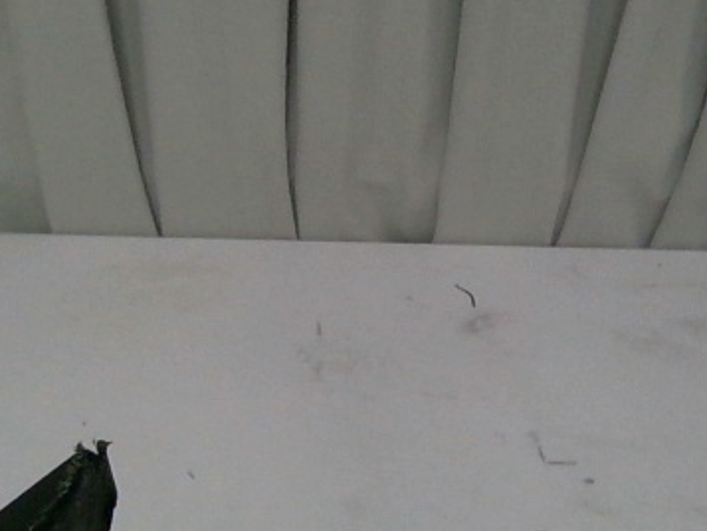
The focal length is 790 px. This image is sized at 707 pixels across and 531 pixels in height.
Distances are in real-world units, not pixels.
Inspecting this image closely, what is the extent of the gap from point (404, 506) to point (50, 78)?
415 millimetres

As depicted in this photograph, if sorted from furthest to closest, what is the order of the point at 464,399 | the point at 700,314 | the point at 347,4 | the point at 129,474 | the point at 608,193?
the point at 608,193
the point at 700,314
the point at 347,4
the point at 464,399
the point at 129,474

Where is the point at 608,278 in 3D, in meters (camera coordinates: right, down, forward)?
(0.215, 0.011, 0.666)

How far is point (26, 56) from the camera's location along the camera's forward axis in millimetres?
594

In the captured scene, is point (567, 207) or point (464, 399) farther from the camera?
point (567, 207)

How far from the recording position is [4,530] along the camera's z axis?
0.080 meters

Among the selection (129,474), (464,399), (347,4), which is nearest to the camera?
(129,474)

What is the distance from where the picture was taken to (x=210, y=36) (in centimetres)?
58.8

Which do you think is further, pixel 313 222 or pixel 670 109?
pixel 313 222

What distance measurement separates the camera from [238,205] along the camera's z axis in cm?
68.3

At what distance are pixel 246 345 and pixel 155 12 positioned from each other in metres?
0.252

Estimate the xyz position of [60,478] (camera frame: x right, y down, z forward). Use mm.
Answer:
(-33, 24, 89)

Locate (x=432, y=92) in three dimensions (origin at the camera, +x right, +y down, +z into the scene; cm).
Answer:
(6.2, -13.4, 61.9)

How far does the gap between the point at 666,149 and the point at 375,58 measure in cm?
25.1

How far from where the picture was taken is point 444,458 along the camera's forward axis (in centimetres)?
47.1

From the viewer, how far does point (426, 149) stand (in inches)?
25.58

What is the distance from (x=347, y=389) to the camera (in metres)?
0.526

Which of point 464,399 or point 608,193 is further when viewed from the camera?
point 608,193

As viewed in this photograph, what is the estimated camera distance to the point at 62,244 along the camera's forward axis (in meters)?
0.692

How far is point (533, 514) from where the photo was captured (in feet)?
1.419

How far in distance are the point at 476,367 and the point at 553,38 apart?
0.247 meters

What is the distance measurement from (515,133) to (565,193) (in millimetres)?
80

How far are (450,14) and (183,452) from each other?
0.362m
